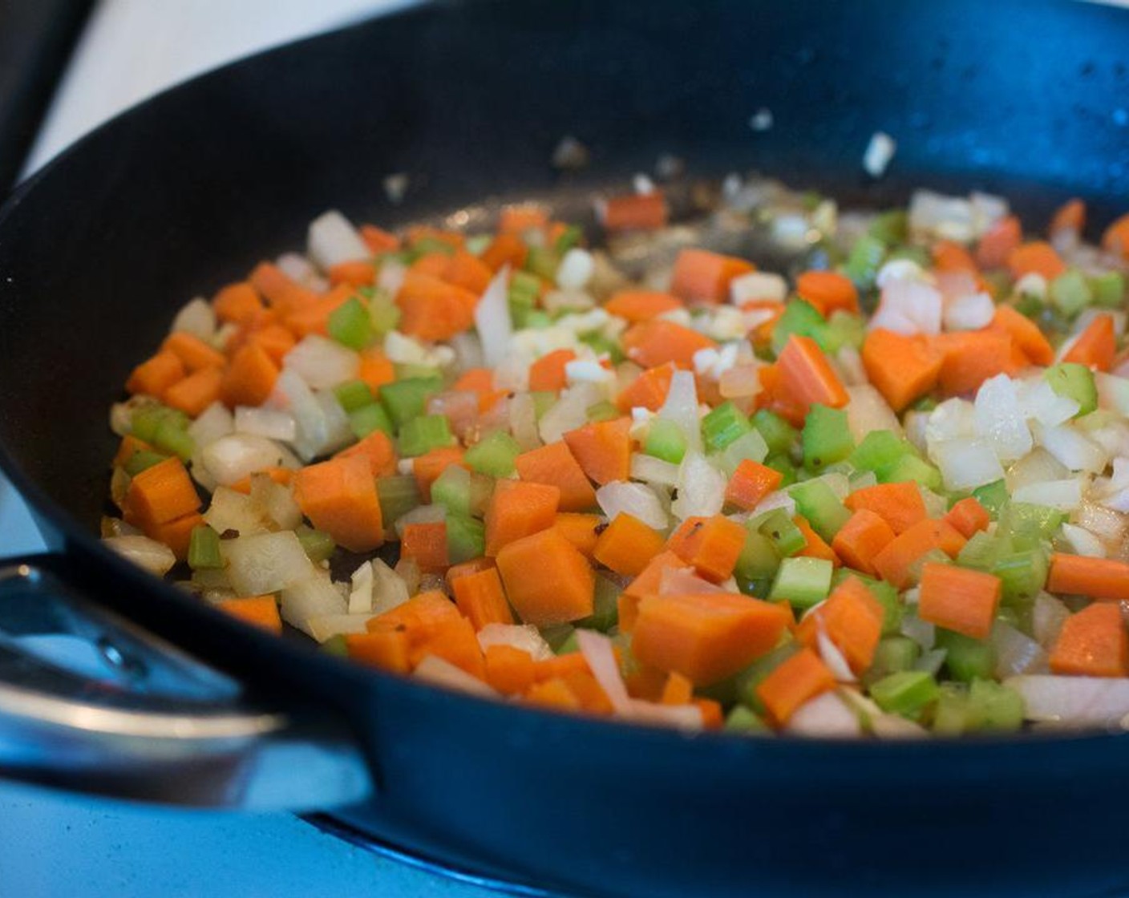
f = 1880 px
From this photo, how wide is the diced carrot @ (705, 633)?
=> Looks like 1.2 centimetres.
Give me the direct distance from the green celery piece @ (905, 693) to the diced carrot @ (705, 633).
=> Just about 3.0 centimetres.
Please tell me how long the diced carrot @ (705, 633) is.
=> That's around 2.1 centimetres.
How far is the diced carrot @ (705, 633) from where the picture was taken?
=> The depth is 24.6 centimetres.
